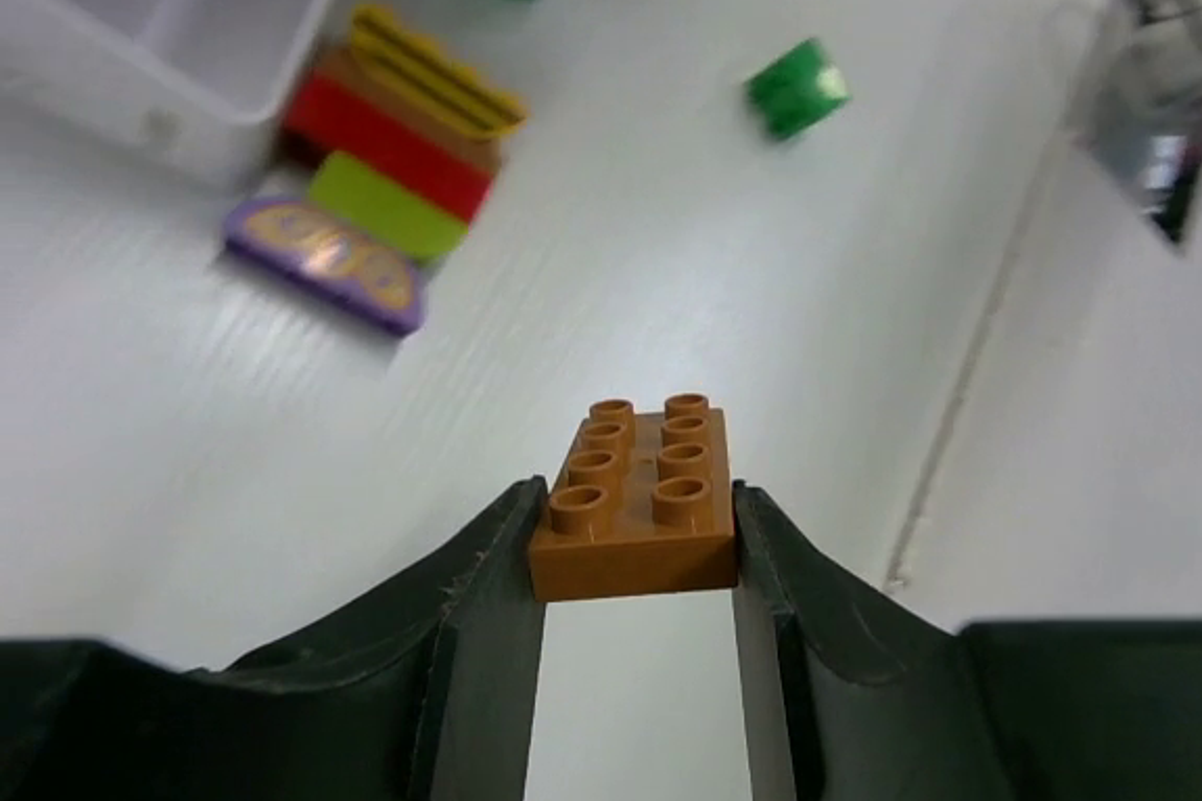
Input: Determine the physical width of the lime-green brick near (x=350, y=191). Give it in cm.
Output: 1.8
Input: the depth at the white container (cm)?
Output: 25.4
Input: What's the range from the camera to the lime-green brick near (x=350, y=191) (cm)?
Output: 25.2
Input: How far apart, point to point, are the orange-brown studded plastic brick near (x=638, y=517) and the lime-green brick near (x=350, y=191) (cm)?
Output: 17.4
